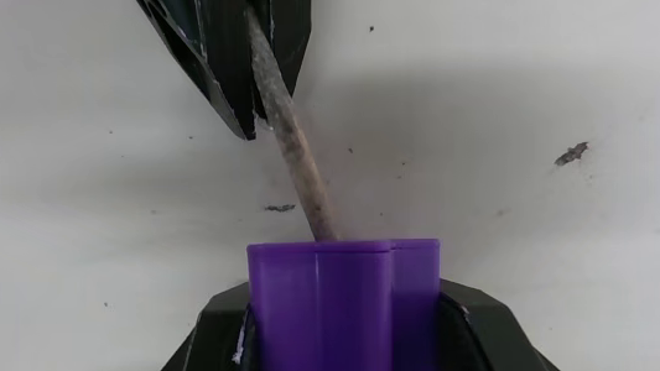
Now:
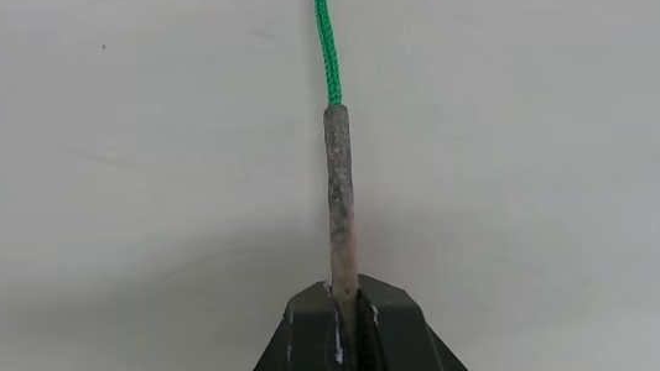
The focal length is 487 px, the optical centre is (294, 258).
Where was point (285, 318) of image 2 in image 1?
on the gripper
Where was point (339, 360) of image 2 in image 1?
on the gripper
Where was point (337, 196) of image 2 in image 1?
moved
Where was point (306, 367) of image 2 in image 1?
on the gripper
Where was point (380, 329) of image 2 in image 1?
on the gripper
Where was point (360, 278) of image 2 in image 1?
on the gripper
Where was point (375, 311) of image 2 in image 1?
on the gripper
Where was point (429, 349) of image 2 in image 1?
on the gripper
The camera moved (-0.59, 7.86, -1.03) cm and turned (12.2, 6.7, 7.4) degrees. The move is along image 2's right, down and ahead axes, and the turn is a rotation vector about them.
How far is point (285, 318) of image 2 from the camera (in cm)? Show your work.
In image 1: it moves with the camera, so can't triangulate
Depth ≈ 7.8 cm
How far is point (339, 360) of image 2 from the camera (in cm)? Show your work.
In image 1: it moves with the camera, so can't triangulate
Depth ≈ 6.9 cm
